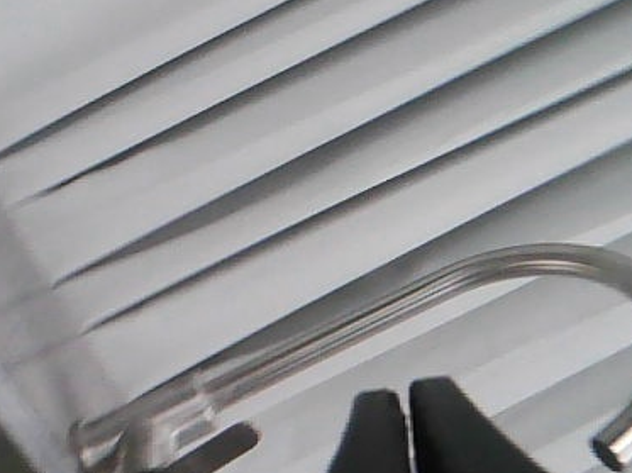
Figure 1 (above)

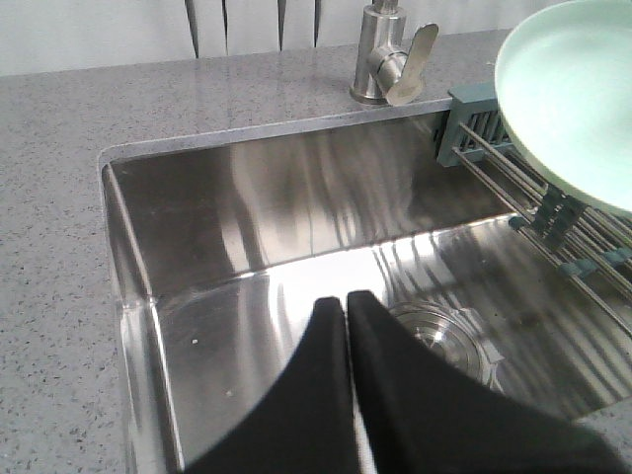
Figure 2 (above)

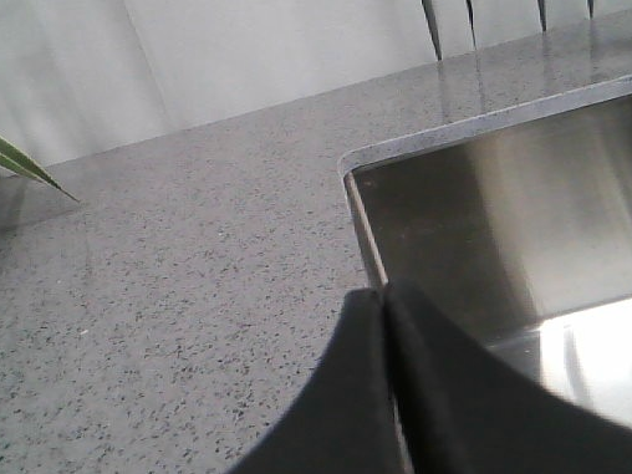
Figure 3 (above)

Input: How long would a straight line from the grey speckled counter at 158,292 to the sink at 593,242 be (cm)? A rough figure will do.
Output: 33 cm
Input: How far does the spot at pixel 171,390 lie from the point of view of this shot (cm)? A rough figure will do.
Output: About 27 cm from the camera.
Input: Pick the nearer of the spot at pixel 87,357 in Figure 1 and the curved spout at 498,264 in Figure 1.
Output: Should be the curved spout at 498,264 in Figure 1.
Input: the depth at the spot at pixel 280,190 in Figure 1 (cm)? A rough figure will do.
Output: 65 cm, roughly.
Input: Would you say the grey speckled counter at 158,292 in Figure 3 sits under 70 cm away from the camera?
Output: Yes
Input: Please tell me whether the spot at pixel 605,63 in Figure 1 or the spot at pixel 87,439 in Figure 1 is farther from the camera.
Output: The more distant is the spot at pixel 605,63 in Figure 1.
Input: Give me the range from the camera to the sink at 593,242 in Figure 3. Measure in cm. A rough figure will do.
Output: That's 48 cm.
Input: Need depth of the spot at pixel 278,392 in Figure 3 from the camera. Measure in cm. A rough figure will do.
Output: That's 25 cm.
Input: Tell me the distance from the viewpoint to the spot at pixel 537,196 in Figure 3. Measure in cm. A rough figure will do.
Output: Its depth is about 47 cm.
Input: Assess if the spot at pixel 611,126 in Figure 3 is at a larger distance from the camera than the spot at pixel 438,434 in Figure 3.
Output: Yes
